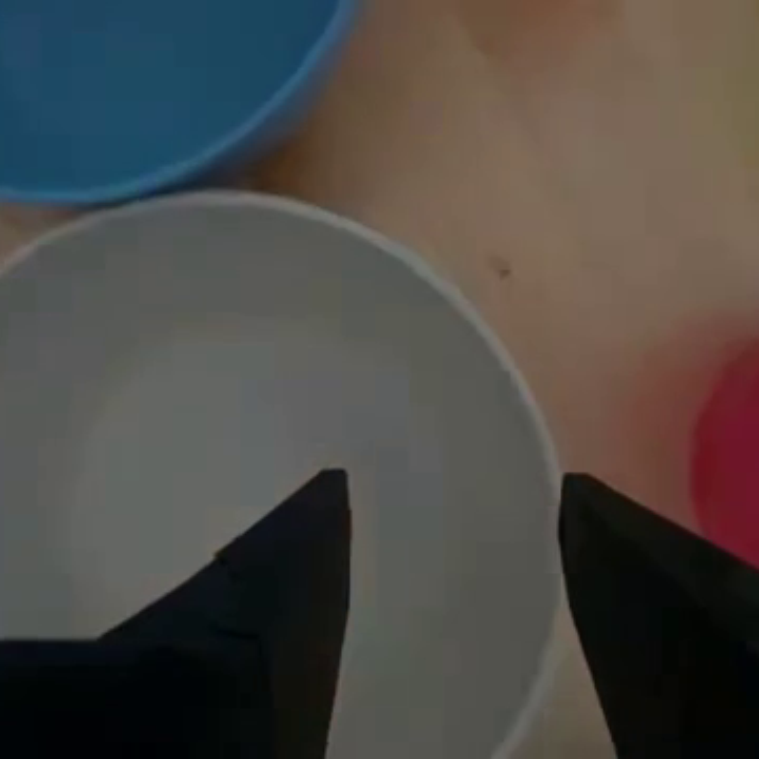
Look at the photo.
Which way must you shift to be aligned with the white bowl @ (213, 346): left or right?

left

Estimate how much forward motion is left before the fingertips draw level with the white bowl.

12.0 cm

